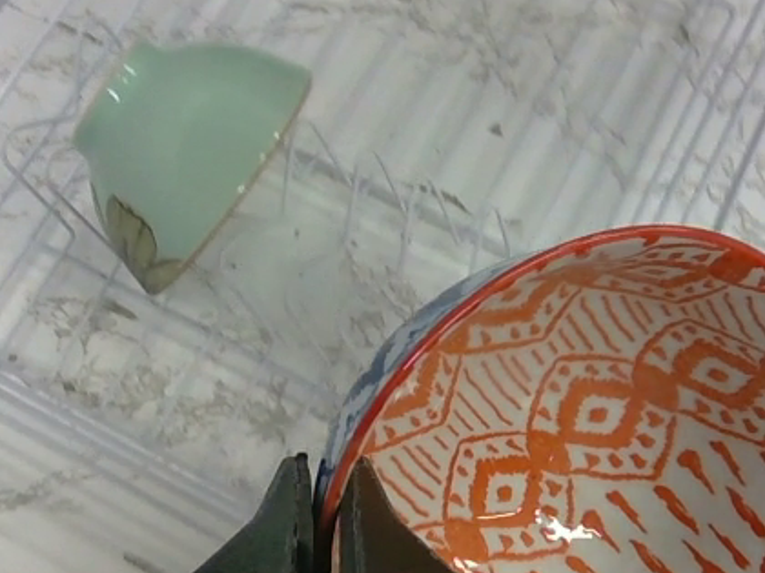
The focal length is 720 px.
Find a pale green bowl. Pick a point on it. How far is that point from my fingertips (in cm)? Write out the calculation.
Where the fingertips would meet: at (330, 473), depth ≈ 14.9 cm
Pale green bowl: at (183, 155), depth ≈ 26.9 cm
Ahead = object depth - fingertip depth = 26.9 - 14.9 = 12.0 cm
Right of the fingertips ≈ -5.7 cm
Down from the fingertips ≈ -10.5 cm
Straight-line distance = √(ahead² + right² + down²) = √(12.0² + (-5.7)² + (-10.5)²) = 16.9 cm
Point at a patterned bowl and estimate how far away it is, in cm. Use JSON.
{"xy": [601, 419], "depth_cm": 17.0}
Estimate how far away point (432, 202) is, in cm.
39.3
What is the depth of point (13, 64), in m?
0.413
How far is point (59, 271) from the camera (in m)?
0.384
